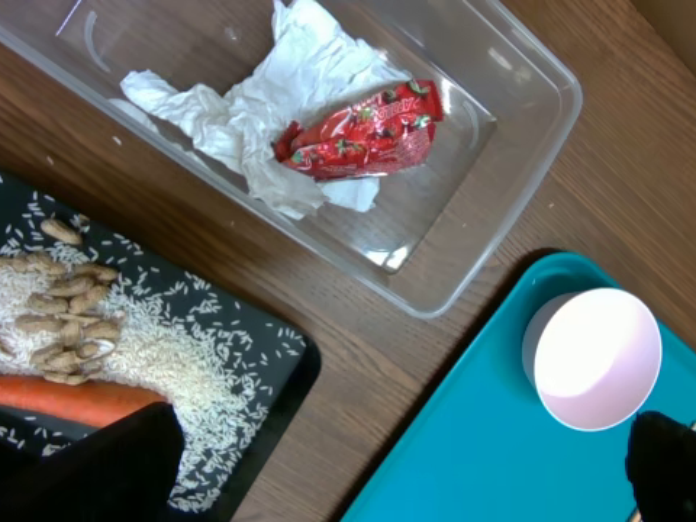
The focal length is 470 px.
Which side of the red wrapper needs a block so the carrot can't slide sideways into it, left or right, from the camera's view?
left
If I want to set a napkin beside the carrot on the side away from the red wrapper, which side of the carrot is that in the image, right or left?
left
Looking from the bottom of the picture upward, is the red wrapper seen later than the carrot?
yes
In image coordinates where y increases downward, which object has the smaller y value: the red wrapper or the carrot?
the red wrapper
